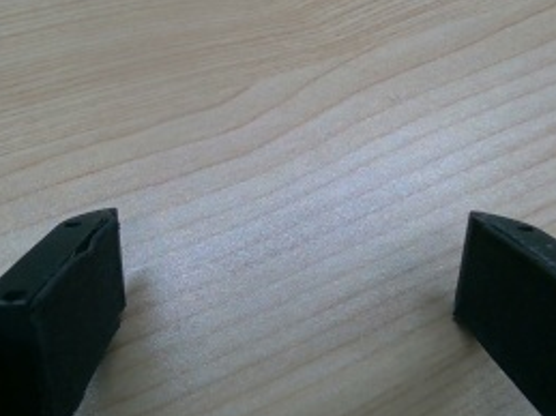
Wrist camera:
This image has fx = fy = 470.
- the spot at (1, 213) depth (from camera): 11.3 centimetres
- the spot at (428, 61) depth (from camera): 14.8 centimetres
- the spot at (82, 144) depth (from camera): 12.5 centimetres
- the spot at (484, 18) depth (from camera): 15.9 centimetres
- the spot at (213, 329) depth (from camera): 10.4 centimetres
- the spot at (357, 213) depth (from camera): 12.0 centimetres
